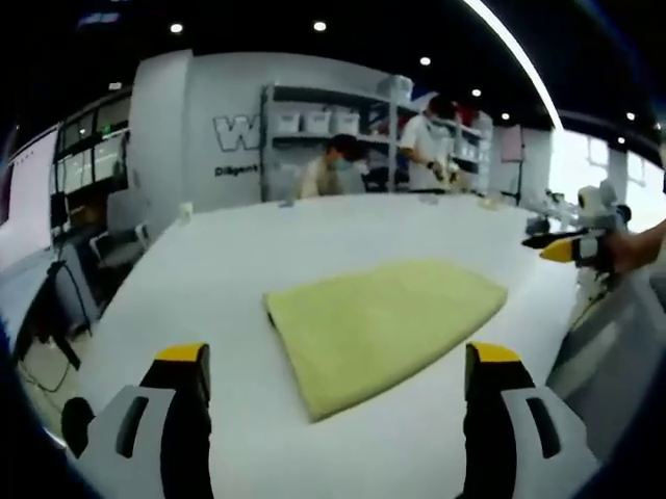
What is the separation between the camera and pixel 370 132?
9.213 feet

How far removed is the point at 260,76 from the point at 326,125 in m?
1.20

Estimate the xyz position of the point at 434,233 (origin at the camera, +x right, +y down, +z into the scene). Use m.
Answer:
(0.302, -0.052, 0.646)

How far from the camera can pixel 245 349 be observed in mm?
229

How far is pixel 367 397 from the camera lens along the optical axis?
17.8 centimetres

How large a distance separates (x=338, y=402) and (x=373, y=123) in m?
3.42

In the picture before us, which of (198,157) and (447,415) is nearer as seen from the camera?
(447,415)

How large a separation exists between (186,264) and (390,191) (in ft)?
8.53

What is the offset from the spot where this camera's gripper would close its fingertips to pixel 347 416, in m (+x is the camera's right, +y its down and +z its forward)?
(0.011, 0.100, 0.034)

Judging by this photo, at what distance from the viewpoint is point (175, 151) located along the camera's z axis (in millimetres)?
1733

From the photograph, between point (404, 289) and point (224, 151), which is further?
point (224, 151)

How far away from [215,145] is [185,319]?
8.621 feet

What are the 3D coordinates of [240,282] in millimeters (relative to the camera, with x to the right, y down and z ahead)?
(-175, 59, 373)

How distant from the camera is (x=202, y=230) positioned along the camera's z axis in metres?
0.67

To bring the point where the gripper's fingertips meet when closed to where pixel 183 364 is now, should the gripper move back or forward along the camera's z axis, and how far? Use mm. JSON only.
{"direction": "back", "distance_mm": 56}

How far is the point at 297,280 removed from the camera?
1.259ft

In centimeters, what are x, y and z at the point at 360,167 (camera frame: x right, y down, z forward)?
(28.9, -103.2, 265.0)

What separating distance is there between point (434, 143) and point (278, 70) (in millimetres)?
2243

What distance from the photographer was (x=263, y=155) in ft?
8.15

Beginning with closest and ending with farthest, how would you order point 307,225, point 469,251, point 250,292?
point 250,292 < point 469,251 < point 307,225

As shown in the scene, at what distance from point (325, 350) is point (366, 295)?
0.13 meters

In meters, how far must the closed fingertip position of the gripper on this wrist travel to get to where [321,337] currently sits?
0.14

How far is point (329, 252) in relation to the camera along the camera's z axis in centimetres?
50.2

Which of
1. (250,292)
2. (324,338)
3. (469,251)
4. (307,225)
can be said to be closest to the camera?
(324,338)

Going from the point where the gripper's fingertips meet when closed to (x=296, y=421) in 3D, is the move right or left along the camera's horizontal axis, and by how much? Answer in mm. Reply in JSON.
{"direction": "left", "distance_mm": 34}

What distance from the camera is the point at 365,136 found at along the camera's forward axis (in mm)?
2304
